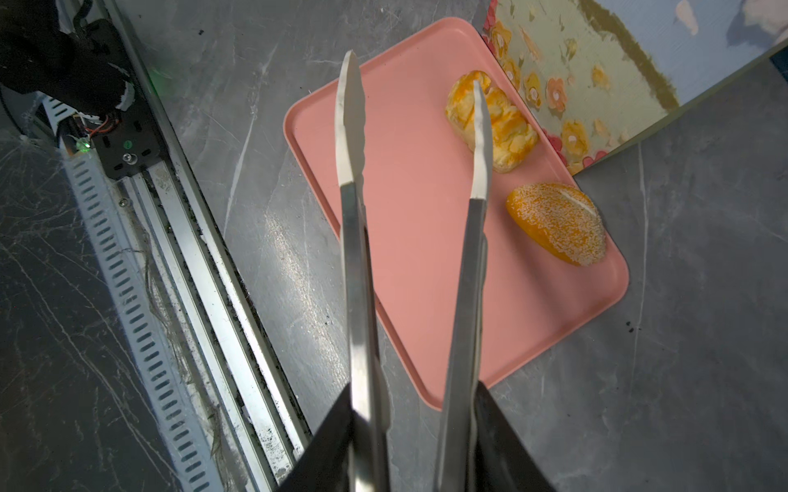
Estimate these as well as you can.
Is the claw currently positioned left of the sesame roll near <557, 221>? yep
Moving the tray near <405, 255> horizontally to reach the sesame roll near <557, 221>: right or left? right
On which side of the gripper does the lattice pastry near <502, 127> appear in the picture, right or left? right
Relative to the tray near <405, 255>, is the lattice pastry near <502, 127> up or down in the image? up
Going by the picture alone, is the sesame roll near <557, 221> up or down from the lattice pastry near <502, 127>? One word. down
